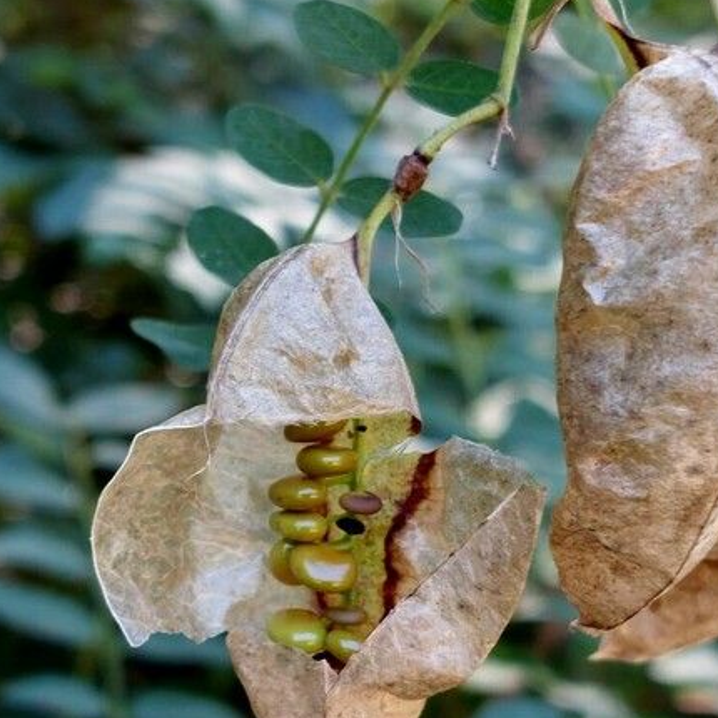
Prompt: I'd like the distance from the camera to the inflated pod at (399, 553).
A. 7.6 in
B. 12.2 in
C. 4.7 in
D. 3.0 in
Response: A

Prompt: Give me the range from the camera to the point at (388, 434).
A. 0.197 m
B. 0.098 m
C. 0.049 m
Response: A

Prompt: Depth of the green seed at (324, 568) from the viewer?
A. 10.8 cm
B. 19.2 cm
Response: B

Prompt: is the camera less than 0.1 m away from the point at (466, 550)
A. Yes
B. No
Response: B

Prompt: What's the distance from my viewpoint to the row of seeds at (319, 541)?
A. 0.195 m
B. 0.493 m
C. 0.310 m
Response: A

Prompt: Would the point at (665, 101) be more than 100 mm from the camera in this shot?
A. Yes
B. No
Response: A

